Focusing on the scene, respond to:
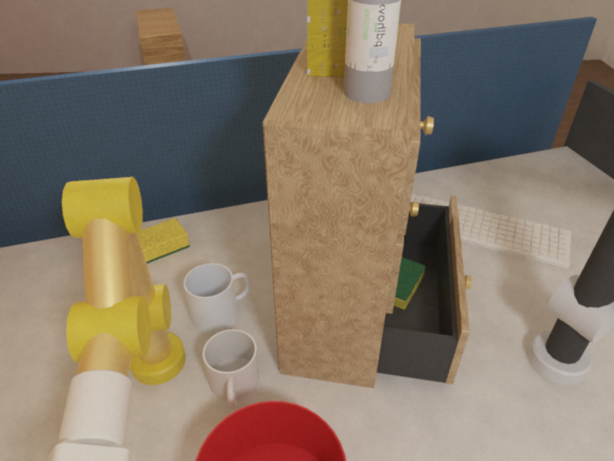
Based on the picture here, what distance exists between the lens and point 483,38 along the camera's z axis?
1270 millimetres

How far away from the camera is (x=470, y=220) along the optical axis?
1.192 m

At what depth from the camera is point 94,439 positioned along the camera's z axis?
50.2 cm

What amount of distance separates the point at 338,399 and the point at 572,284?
0.427 m

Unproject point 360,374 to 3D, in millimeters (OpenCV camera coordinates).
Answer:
(91, 245, 839)

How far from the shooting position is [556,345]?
2.778 feet

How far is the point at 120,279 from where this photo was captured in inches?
24.09

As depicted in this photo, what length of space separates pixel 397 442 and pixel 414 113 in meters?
0.509

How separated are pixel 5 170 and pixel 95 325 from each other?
0.727 m

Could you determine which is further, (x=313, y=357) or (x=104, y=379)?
(x=313, y=357)

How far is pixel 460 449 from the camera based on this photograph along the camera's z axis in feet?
2.541

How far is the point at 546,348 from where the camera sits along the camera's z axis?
2.874 ft

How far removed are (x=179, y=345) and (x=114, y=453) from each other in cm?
38.1

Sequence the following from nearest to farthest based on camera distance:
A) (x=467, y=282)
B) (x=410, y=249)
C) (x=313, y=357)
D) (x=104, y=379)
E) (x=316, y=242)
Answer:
(x=104, y=379)
(x=316, y=242)
(x=313, y=357)
(x=467, y=282)
(x=410, y=249)

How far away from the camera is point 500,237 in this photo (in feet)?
3.757

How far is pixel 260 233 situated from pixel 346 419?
1.665ft

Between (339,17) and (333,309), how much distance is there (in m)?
0.408

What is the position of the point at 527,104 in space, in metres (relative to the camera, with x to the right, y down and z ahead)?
(0.648, -0.371, 1.448)

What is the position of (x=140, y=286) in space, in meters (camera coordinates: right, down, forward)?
(-0.249, 0.083, 0.735)

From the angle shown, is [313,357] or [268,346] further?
[268,346]

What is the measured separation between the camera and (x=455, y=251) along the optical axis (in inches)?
35.41

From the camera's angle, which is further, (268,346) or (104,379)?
(268,346)

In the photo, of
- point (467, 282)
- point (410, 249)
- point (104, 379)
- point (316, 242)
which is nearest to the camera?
point (104, 379)
